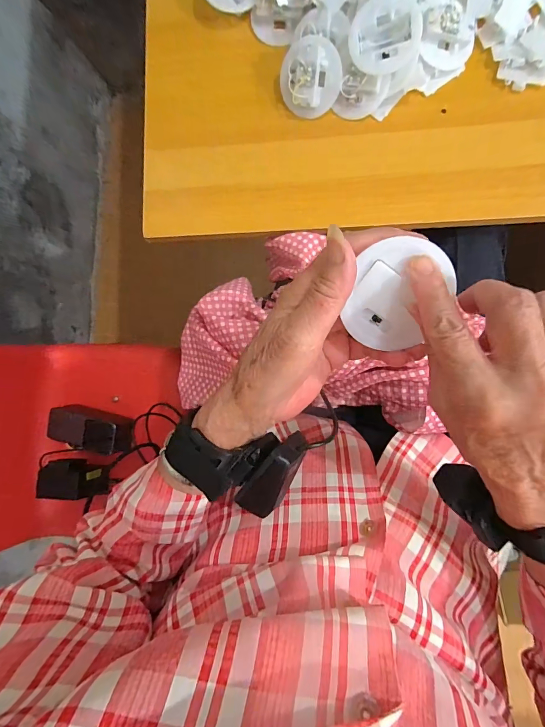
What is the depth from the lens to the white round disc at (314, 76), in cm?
36.3
